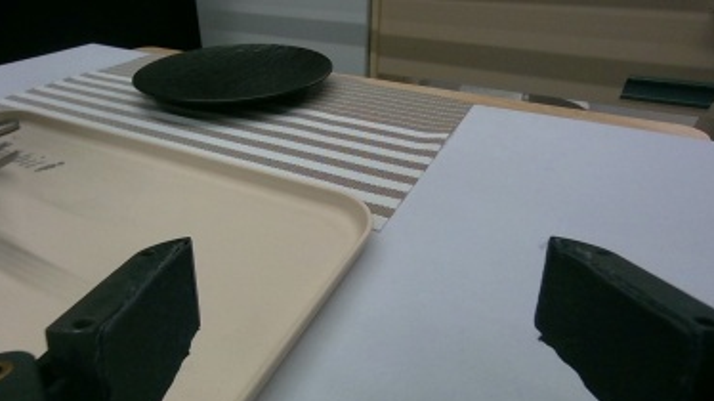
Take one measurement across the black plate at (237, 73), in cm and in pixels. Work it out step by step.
True span ≈ 20.2 cm
Edge pixels: (132, 81), (330, 67)
Span in the image = √((330 − 132)² + (81 − 67)²) = 198 px
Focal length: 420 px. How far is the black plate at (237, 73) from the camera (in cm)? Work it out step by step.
Distance from the camera = focal length × true span ÷ span in the image = 420 × 20.2 ÷ 198 = 42.8 cm
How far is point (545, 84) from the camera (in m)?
1.298
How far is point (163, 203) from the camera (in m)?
0.267
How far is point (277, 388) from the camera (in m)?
0.163
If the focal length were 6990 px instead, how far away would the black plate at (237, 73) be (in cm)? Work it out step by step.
Distance from the camera = focal length × true span ÷ span in the image = 6990 × 20.2 ÷ 198 = 713.1 cm
